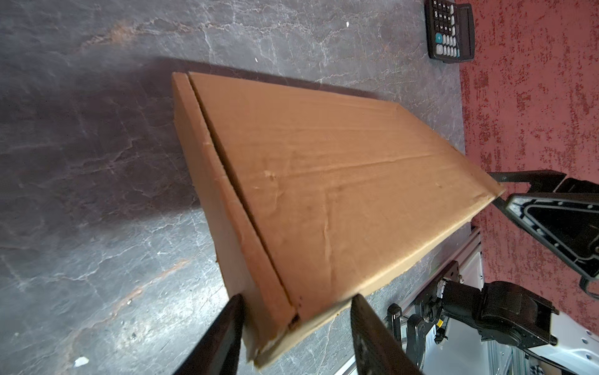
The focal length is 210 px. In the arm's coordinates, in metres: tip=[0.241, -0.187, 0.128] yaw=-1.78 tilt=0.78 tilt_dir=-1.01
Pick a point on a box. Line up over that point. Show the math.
Box: at (333, 189)
Going straight down, the gripper lands at: (295, 307)
Gap right in the picture ≈ 0.033 m
Gap up in the picture ≈ 0.050 m
Picture right, in the arm's axes = (cos(yaw), sin(yaw)) = (cos(-1.78), sin(-1.78)) = (-0.208, -0.978)
Picture up, in the arm's axes = (-sin(yaw), cos(yaw)) = (0.978, -0.208)
Move = gap right * picture right + gap up * picture up = 0.033 * (-0.208, -0.978) + 0.050 * (0.978, -0.208) = (0.042, -0.043) m
Target = tip + move = (0.241, -0.187) + (0.042, -0.043) = (0.283, -0.230) m
Distance to move = sqrt(0.042^2 + (-0.043)^2) = 0.060 m
Lined up before moving (within 0.02 m)? 0.060 >= 0.02, so no
